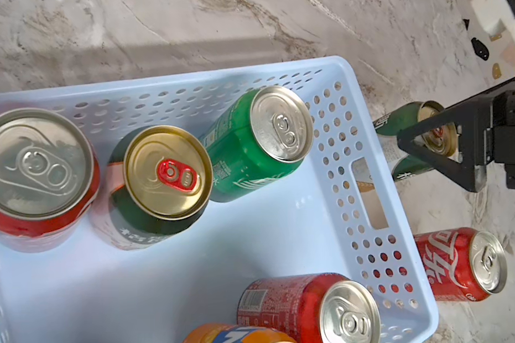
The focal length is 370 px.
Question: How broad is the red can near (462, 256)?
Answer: 0.077 metres

